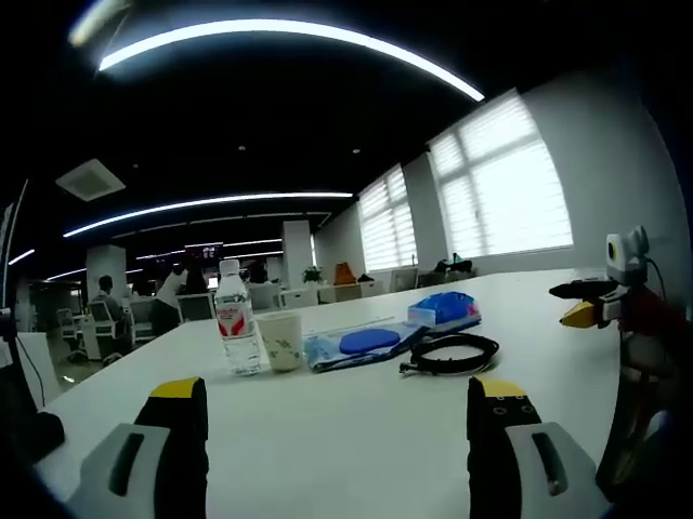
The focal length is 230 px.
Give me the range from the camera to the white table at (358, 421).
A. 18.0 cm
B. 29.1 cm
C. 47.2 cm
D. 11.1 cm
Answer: A. 18.0 cm
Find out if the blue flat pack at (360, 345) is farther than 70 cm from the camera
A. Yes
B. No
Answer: B. No
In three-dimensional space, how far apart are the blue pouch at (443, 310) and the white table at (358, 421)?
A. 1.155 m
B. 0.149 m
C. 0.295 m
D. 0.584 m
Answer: C. 0.295 m
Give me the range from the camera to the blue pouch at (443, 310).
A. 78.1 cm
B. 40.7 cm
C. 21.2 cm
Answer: B. 40.7 cm
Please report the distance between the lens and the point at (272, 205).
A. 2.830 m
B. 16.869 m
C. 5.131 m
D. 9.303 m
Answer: C. 5.131 m
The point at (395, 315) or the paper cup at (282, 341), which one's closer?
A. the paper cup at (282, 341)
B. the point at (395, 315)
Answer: A. the paper cup at (282, 341)
